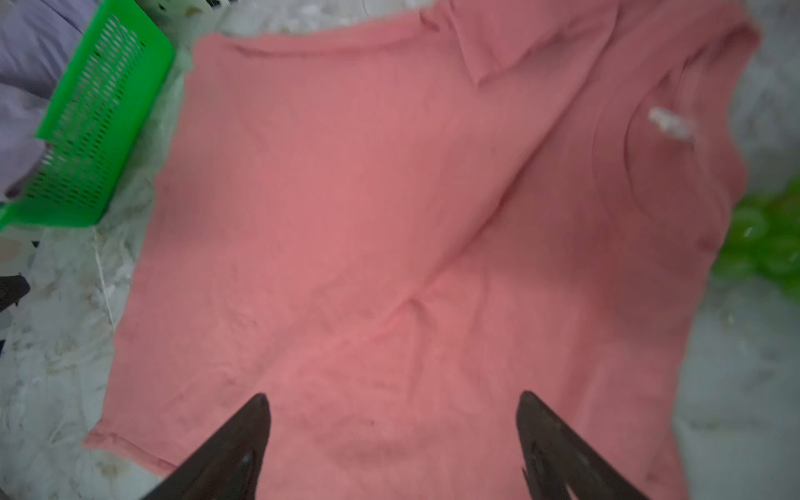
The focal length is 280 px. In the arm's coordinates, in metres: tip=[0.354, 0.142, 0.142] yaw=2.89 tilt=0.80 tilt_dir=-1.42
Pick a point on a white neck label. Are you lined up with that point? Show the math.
White neck label: pixel (671, 123)
Spot straight below the gripper: (455, 361)
Gap right in the picture ≈ 0.156 m
Gap up in the picture ≈ 0.149 m
Picture right, in the arm's axes = (cos(yaw), sin(yaw)) = (cos(2.89), sin(2.89)) = (-0.969, 0.249)
Picture up, in the arm's axes = (-sin(yaw), cos(yaw)) = (-0.249, -0.969)
Move = gap right × picture right + gap up × picture up = 0.156 × (-0.969, 0.249) + 0.149 × (-0.249, -0.969) = (-0.188, -0.106) m
New position = tip + move = (0.354, 0.142) + (-0.188, -0.106) = (0.166, 0.036) m
Distance to move = √((-0.188)² + (-0.106)²) = 0.216 m
Lined up (within 0.02 m)? 0.216 ≥ 0.02, so no
